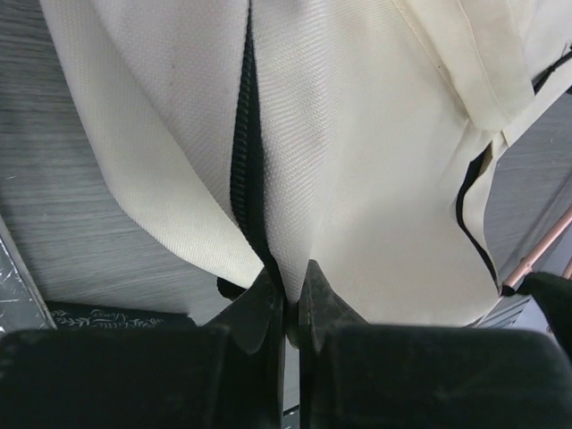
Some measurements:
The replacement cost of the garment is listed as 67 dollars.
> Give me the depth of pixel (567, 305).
24.6 cm
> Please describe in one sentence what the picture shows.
A black two-fingered gripper is closed on a piece of pale fabric with dark trim, which lies on a grey, wood-grained surface.
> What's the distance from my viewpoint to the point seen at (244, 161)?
11.1 cm
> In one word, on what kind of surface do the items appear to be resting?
Wooden
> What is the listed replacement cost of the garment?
67 dollars
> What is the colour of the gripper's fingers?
Black
